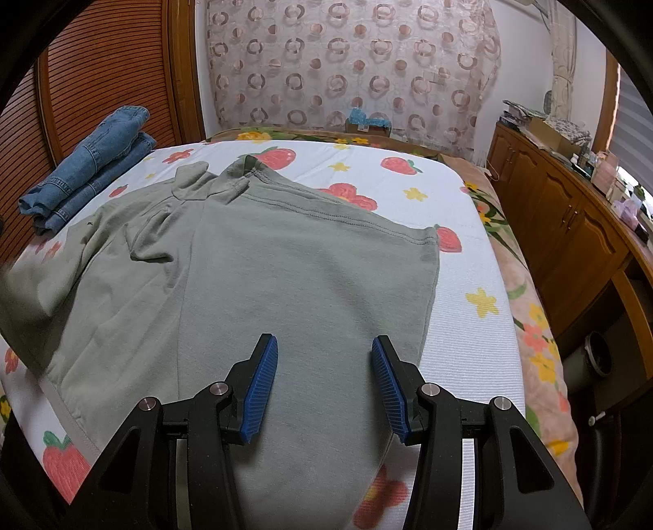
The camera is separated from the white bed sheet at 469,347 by 5.5in.
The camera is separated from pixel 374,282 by 6.3in.
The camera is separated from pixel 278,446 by 3.7in.
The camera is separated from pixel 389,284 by 6.3in.
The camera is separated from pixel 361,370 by 4.7in.
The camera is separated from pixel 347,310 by 5.7in.
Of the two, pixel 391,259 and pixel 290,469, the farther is pixel 391,259.
